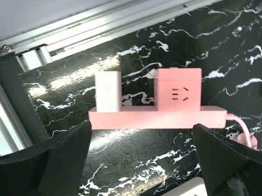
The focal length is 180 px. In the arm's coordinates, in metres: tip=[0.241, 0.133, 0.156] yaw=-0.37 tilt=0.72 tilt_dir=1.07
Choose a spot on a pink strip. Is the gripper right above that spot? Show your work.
Pink strip: pixel (158, 117)
Going straight down, the gripper lands at: (134, 105)
Gap right in the image ≈ 0.032 m
Gap up in the image ≈ -0.013 m
Image right, in the arm's axes = (cos(yaw), sin(yaw)) = (cos(-0.37), sin(-0.37)) = (0.932, -0.362)
Image up, in the arm's axes = (-sin(yaw), cos(yaw)) = (0.362, 0.932)
Move = gap right * image right + gap up * image up = 0.032 * (0.932, -0.362) + (-0.013) * (0.362, 0.932) = (0.025, -0.024) m
New position = tip + move = (0.241, 0.133) + (0.025, -0.024) = (0.266, 0.109) m
Distance to move = sqrt(0.025^2 + (-0.024)^2) = 0.035 m
Lined up (within 0.02 m)? 0.035 >= 0.02, so no
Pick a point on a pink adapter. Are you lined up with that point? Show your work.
Pink adapter: pixel (178, 91)
Going straight down, the gripper lands at: (134, 105)
Gap right in the image ≈ 0.057 m
Gap up in the image ≈ 0.023 m
Image right, in the arm's axes = (cos(yaw), sin(yaw)) = (cos(-0.37), sin(-0.37)) = (0.932, -0.362)
Image up, in the arm's axes = (-sin(yaw), cos(yaw)) = (0.362, 0.932)
Move = gap right * image right + gap up * image up = 0.057 * (0.932, -0.362) + 0.023 * (0.362, 0.932) = (0.061, 0.001) m
New position = tip + move = (0.241, 0.133) + (0.061, 0.001) = (0.302, 0.134) m
Distance to move = sqrt(0.061^2 + 0.001^2) = 0.061 m
Lined up (within 0.02 m)? 0.061 >= 0.02, so no
